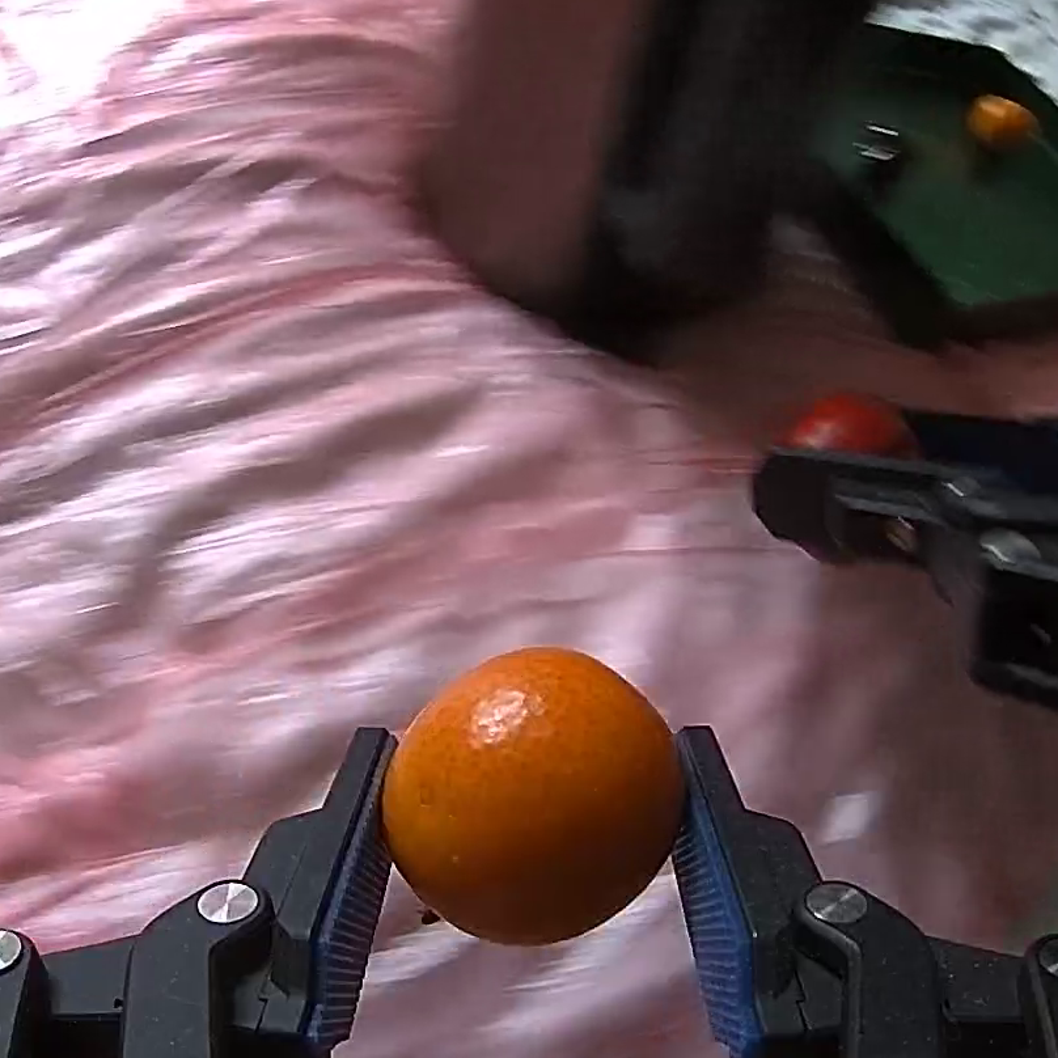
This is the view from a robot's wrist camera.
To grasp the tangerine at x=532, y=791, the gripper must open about 4 centimetres.
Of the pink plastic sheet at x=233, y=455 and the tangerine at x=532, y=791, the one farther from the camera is the pink plastic sheet.
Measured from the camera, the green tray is 36 centimetres away.
